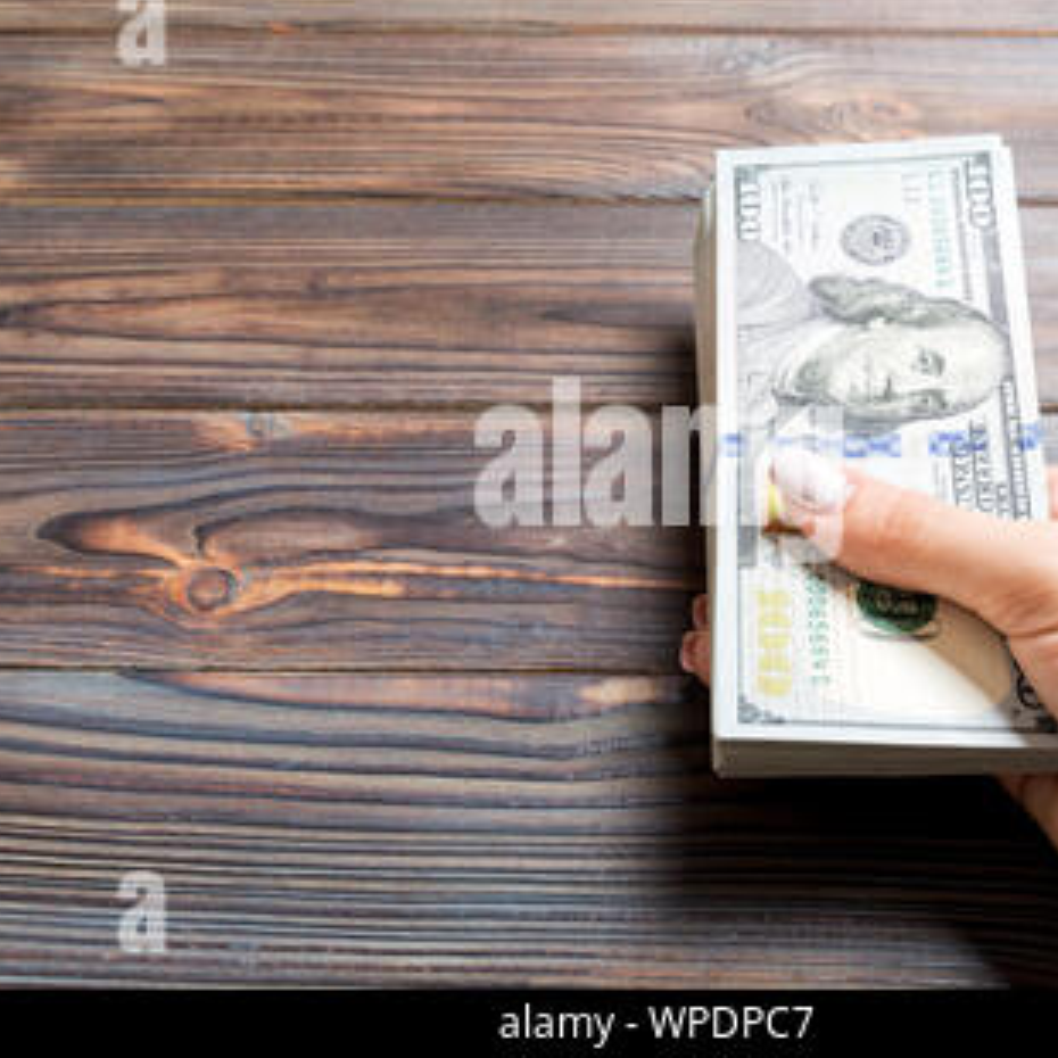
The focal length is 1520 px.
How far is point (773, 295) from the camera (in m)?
0.374
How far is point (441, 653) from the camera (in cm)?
37.9
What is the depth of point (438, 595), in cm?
38.5
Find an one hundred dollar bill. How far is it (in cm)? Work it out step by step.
Pixel: (889, 397)
Endpoints: (861, 145), (868, 773)
Apparent size = √((868 − 861)² + (773 − 145)²) = 628 px
Physical size ≈ 15.0 cm
Depth = focal length × physical size / apparent size = 1520 × 15.0 / 628 = 36.3 cm
